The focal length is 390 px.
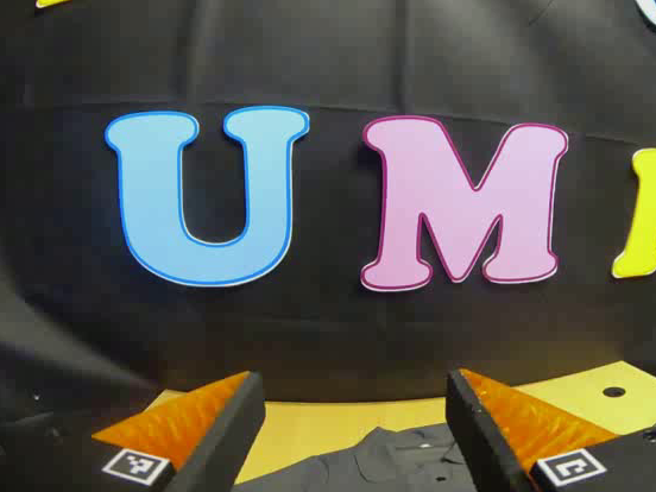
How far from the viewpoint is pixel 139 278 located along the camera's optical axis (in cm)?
61.9

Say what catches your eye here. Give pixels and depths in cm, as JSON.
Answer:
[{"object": "yellow table", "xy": [333, 422], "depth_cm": 65.5}]

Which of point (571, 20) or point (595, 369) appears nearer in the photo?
point (571, 20)

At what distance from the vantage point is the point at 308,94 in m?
0.539

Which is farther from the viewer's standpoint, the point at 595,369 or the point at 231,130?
the point at 595,369

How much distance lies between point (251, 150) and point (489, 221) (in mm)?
402

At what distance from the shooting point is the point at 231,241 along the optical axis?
23.43 inches

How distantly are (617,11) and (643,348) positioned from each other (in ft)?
2.916

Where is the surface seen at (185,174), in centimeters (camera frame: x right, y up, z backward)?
(-22.9, 12.5, -56.9)

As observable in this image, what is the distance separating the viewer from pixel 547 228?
1.907 feet

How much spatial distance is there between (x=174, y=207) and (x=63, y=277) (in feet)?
1.011

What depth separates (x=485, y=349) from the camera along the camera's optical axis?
25.91 inches

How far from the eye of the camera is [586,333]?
65.3 cm

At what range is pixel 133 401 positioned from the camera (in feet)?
2.336

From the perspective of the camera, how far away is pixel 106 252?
1.975ft

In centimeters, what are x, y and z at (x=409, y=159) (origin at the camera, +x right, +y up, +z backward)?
(12.5, 14.9, -56.0)

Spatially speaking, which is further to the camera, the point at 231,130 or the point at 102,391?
the point at 102,391
